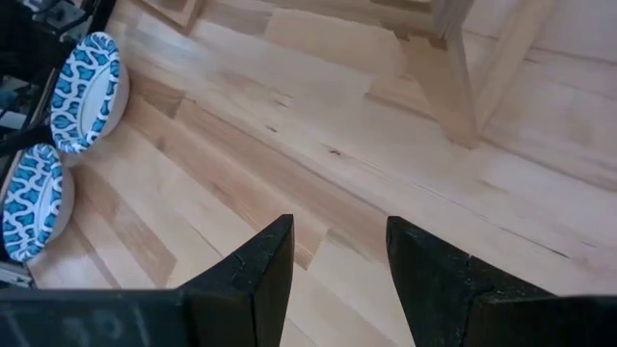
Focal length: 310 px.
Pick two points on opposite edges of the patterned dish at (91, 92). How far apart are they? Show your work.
Real span ≈ 17.2 cm
Opposite edges: (68, 152), (112, 40)
Span in the image = √((112 − 68)² + (152 − 40)²) = 120 px
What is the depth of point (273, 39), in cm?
33.9
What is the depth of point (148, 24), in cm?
47.0
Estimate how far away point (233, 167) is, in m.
0.336
